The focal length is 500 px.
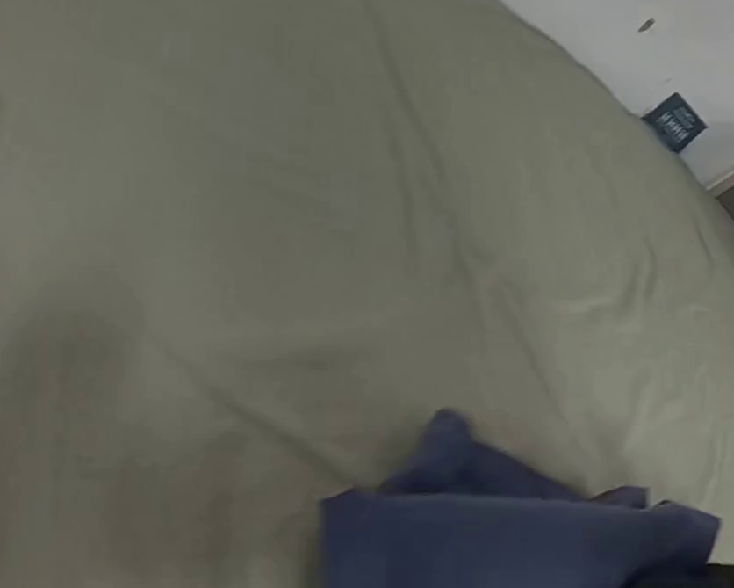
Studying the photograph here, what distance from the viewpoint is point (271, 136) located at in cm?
28.9

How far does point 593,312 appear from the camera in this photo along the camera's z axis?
38.3 centimetres

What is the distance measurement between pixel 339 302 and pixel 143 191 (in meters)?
0.109

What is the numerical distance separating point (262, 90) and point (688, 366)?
47.9cm

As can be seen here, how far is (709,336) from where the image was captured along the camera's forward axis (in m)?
0.552

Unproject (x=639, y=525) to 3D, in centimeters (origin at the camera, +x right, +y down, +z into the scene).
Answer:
(12.0, 10.1, 18.1)

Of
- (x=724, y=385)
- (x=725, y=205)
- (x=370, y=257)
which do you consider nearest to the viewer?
(x=370, y=257)

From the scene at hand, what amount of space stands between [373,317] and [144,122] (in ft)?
0.531

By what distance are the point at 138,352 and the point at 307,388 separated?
72mm

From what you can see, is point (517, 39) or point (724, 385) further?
point (517, 39)

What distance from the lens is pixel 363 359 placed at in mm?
233

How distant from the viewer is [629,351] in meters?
0.388

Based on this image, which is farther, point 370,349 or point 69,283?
point 370,349

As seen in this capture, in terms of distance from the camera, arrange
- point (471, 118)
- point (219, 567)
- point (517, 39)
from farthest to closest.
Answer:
point (517, 39), point (471, 118), point (219, 567)

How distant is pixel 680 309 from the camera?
52.3cm

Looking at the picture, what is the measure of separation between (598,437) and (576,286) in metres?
0.138

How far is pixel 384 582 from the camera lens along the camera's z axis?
0.155 meters

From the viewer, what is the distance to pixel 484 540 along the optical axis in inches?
6.52

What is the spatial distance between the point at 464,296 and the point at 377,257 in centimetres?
6.2

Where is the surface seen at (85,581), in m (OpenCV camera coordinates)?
(-0.095, 0.080, 0.127)

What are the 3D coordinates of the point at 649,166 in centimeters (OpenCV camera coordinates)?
(49.7, -26.4, 81.8)

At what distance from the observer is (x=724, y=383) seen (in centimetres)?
50.5

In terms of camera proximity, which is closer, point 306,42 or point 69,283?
point 69,283
